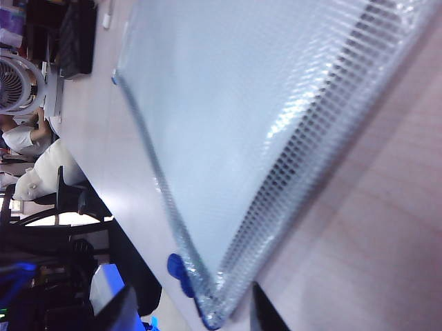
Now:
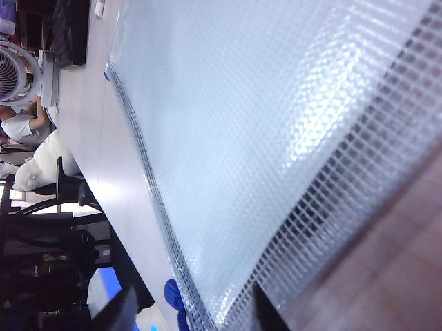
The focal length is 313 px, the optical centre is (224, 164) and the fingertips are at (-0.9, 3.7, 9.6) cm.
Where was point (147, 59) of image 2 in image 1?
[154, 62]
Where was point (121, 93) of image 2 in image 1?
[128, 96]
